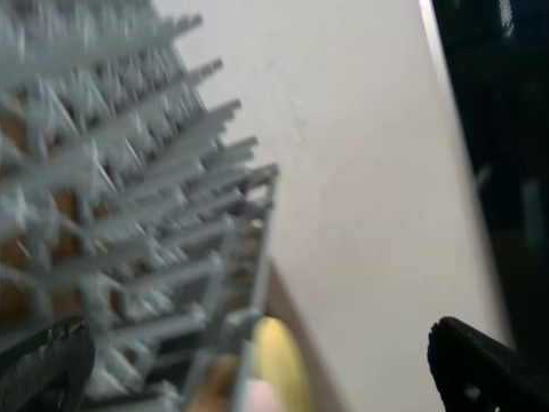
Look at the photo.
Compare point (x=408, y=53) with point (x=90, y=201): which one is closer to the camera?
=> point (x=90, y=201)
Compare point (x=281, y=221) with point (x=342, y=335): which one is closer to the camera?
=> point (x=281, y=221)
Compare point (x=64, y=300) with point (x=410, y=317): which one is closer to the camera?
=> point (x=64, y=300)
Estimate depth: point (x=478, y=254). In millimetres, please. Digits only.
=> 687
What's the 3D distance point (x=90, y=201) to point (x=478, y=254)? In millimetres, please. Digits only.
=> 662
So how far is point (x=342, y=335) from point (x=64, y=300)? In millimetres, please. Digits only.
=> 658
